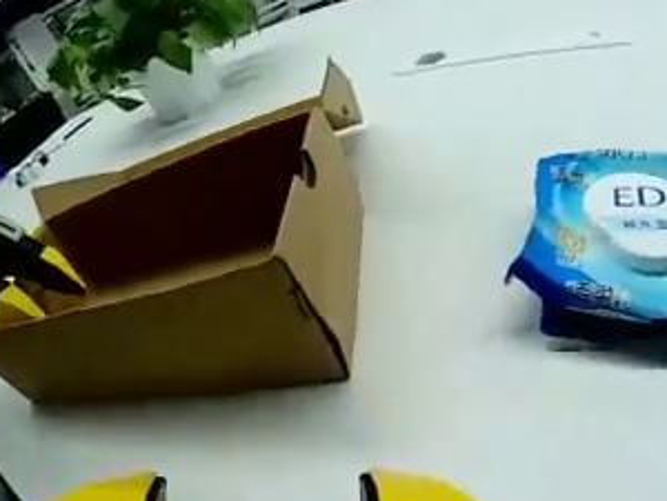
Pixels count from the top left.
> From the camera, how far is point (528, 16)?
55.2 cm.
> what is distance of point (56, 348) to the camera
25.7 cm.
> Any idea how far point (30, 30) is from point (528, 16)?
612.1 cm.
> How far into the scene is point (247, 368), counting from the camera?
24.5 cm.
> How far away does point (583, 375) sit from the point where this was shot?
19.4 cm.
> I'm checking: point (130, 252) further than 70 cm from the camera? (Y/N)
N.
